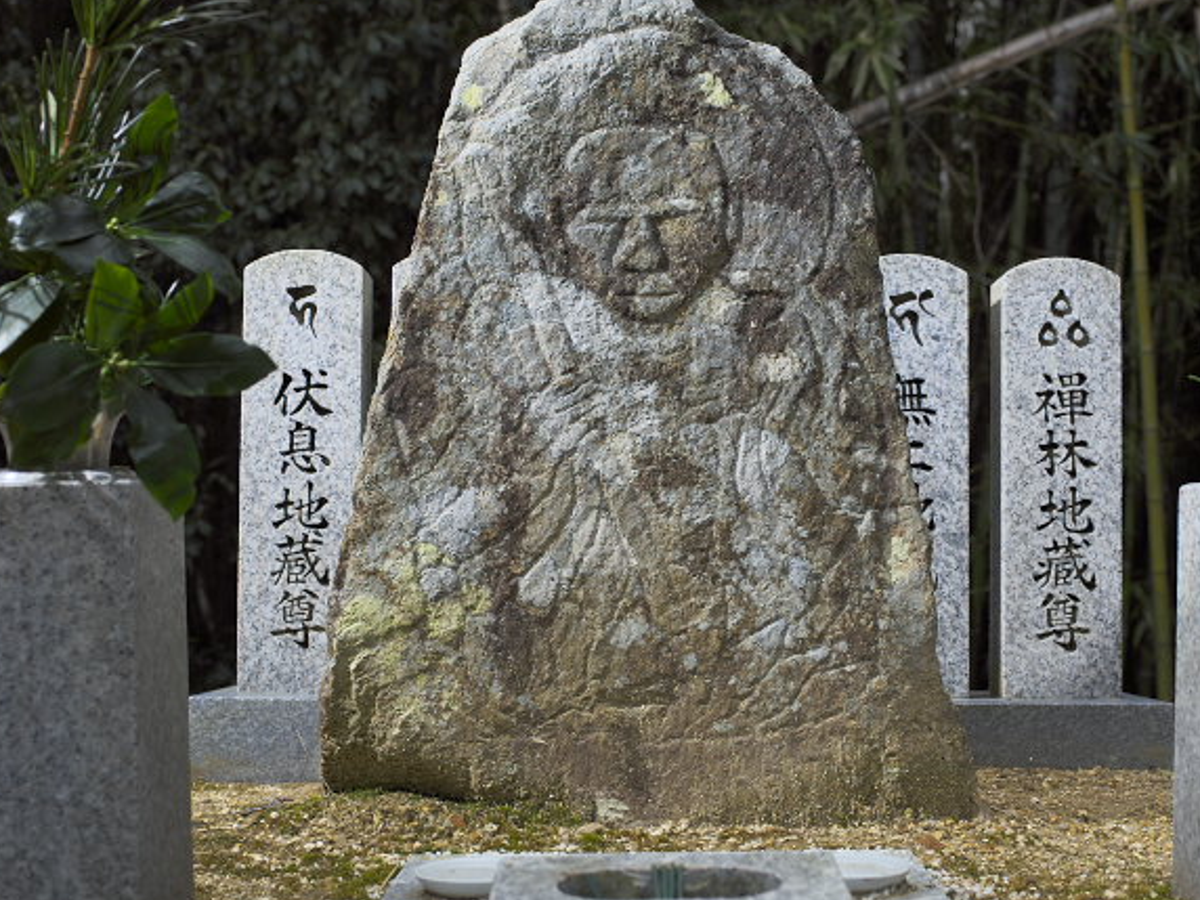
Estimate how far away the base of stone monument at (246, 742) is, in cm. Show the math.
Edges: (189, 736), (320, 736)
Real size ≈ 37.2 cm
Apparent size = 320 − 189 = 131 px
Focal length ≈ 1650 px
Distance from the camera = focal length × real size / apparent size = 1650 × 37.2 / 131 = 468.5 cm
